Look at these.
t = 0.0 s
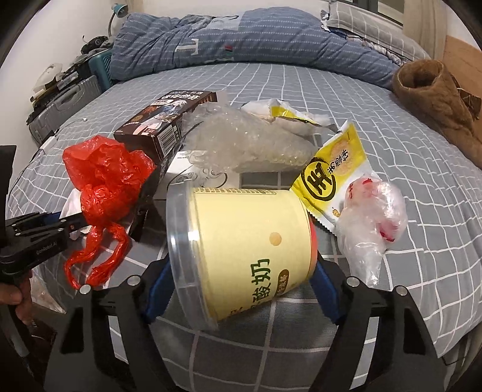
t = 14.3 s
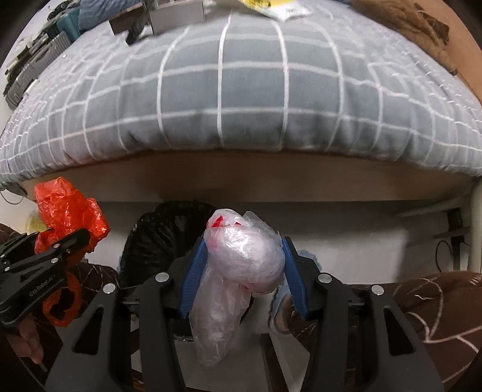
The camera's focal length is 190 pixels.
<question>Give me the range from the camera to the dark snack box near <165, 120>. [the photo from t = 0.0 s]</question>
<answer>It's roughly 205 mm from the lens.</answer>
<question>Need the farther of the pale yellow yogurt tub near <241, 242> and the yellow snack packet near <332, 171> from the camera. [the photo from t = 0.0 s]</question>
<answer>My answer is the yellow snack packet.</answer>
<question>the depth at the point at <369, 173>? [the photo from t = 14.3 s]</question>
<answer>230 mm or so.</answer>
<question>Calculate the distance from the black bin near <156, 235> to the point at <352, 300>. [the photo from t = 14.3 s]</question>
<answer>approx 406 mm</answer>
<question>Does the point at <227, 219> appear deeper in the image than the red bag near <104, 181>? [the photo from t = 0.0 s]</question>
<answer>no</answer>
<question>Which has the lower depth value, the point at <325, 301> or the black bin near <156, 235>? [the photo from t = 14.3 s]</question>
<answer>The point at <325, 301> is closest.</answer>
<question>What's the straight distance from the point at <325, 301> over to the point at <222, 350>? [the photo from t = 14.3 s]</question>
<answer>roughly 84 mm</answer>
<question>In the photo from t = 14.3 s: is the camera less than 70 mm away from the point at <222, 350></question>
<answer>no</answer>
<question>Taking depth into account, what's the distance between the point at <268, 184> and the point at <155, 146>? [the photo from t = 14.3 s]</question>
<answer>About 174 mm apart.</answer>
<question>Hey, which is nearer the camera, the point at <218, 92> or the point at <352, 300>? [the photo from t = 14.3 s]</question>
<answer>The point at <352, 300> is closer to the camera.</answer>
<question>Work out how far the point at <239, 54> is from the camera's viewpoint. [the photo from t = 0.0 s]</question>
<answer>I'd say 632 mm.</answer>
